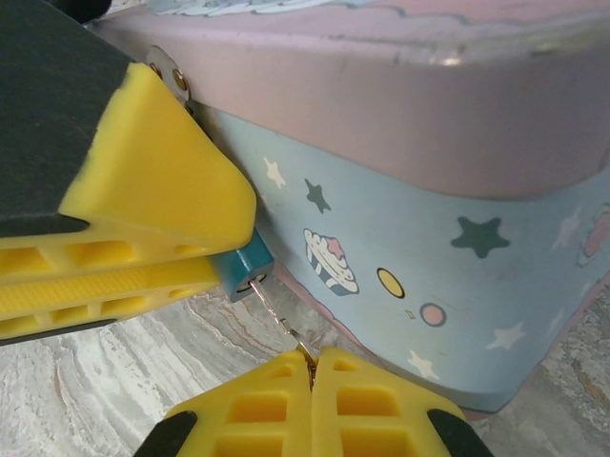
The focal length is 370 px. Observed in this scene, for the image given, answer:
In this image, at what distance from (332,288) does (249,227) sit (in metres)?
0.03

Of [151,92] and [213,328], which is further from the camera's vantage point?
[213,328]

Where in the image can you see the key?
(279, 320)

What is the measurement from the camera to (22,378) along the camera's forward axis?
200mm

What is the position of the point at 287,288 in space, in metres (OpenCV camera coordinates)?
(-0.009, 0.029, 0.178)

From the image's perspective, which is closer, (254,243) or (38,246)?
(38,246)

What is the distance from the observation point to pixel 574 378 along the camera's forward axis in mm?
128

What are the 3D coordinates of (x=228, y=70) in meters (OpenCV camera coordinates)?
(-0.014, -0.029, 0.067)

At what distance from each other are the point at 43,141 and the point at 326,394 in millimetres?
64

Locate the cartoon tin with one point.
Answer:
(429, 267)

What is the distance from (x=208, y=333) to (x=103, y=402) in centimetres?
6.1

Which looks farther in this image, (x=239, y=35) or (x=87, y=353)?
(x=87, y=353)

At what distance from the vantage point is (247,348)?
0.17m

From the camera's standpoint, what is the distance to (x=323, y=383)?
7.3 cm

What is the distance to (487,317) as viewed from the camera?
0.06 m

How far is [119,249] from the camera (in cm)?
7.0

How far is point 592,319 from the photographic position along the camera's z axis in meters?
0.14

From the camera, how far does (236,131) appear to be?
7.8 cm

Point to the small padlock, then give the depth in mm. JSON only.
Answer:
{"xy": [241, 272], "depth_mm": 86}

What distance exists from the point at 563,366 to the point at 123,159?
15.3cm
